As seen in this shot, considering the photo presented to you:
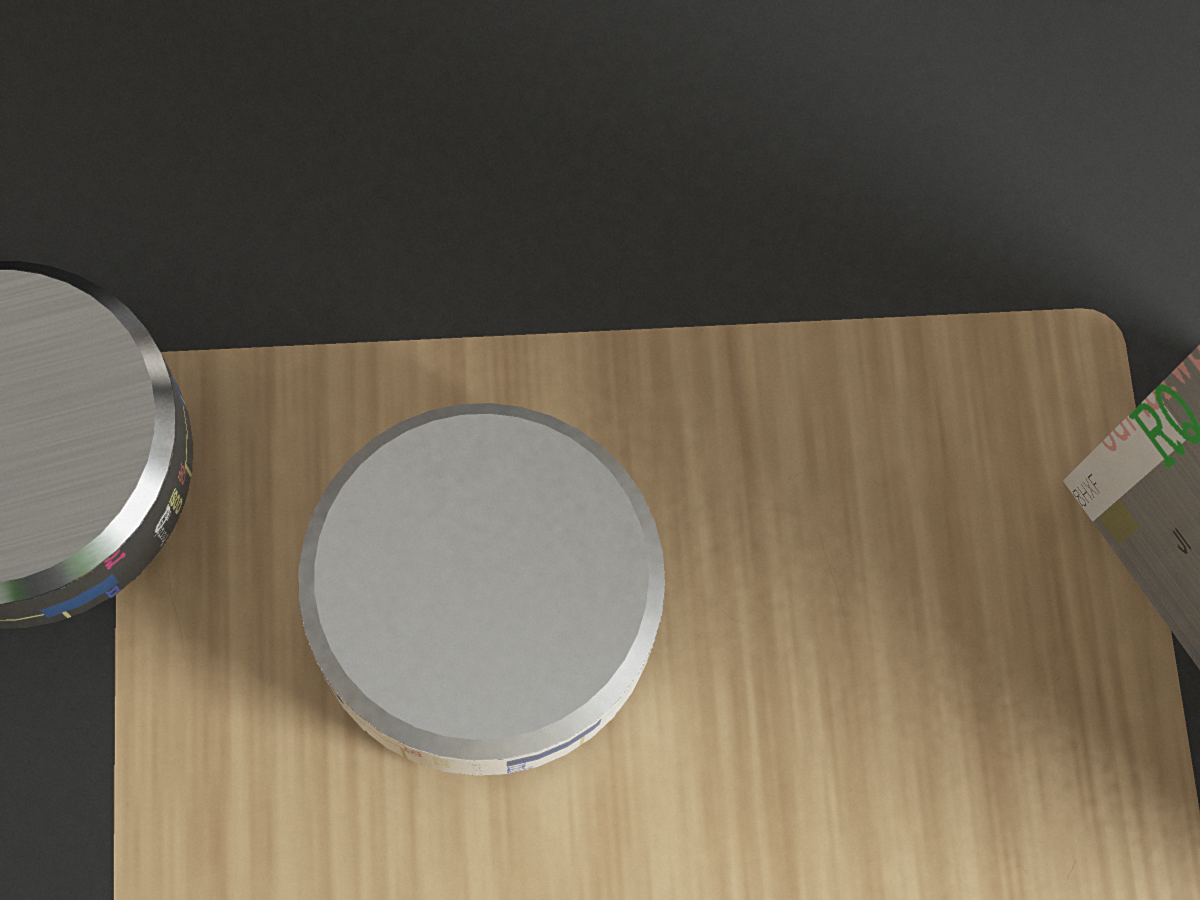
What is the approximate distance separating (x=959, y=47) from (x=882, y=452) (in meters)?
0.120

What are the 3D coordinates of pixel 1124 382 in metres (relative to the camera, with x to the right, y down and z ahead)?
(0.137, -0.018, 0.493)

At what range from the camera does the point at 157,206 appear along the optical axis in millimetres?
495

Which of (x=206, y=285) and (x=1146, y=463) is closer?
(x=1146, y=463)

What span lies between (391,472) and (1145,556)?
0.185 metres

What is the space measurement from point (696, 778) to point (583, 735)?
3.5 cm

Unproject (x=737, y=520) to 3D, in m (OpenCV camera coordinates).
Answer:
(0.035, 0.018, 0.477)

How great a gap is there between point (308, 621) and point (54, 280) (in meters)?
0.104

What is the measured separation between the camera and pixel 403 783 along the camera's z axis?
454 millimetres

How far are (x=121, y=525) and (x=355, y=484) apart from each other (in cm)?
5.4

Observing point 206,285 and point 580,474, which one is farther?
point 206,285

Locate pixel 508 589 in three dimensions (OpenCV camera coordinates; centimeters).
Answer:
(-2.1, 3.2, 43.3)

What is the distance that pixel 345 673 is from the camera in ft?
1.398

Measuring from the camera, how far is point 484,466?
1.449ft

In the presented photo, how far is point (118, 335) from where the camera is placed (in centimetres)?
44.7

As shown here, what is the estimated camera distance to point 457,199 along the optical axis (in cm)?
50.0

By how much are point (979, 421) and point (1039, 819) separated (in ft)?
0.334

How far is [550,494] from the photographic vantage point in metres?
0.441

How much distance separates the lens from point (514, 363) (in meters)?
0.487

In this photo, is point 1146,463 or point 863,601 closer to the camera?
point 1146,463

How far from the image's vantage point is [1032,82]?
51.8cm
